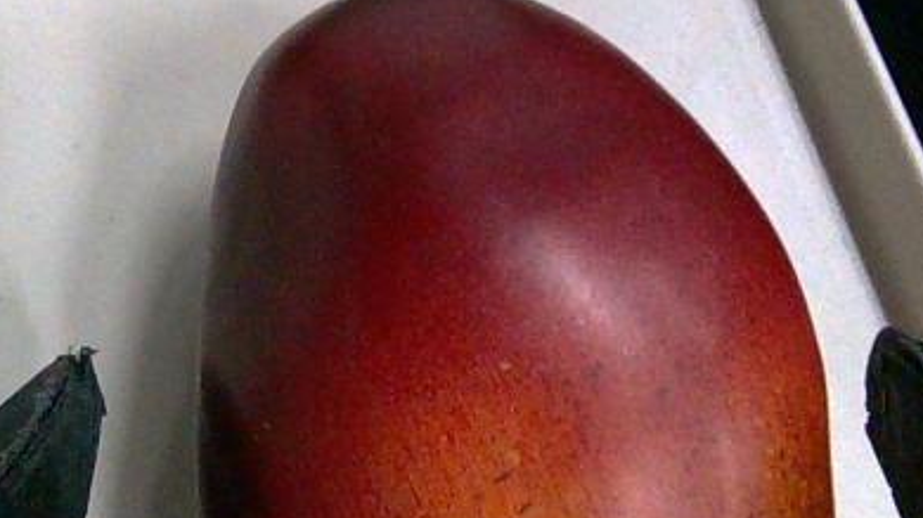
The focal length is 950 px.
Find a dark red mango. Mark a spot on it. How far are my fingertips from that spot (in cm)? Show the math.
Where the fingertips would meet: at (474, 359), depth ≈ 10.0 cm
Dark red mango: at (517, 424), depth ≈ 7.6 cm
Forward = object depth - fingertip depth = 7.6 - 10.0 = -2.4 cm
Right of the fingertips ≈ 0.1 cm
Down from the fingertips ≈ 0.0 cm
Distance = √(forward² + right² + down²) = √((-2.4)² + 0.1² + 0.0²) = 2.4 cm
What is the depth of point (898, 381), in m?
0.09
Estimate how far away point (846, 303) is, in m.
0.13
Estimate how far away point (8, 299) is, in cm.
13.3
